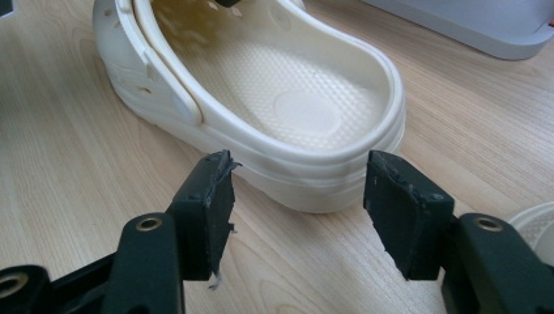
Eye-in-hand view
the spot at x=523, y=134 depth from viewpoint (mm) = 171
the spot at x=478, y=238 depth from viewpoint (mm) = 61
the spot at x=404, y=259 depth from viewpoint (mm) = 75
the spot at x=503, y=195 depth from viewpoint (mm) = 155
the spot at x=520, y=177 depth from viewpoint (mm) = 159
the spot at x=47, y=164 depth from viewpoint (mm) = 216
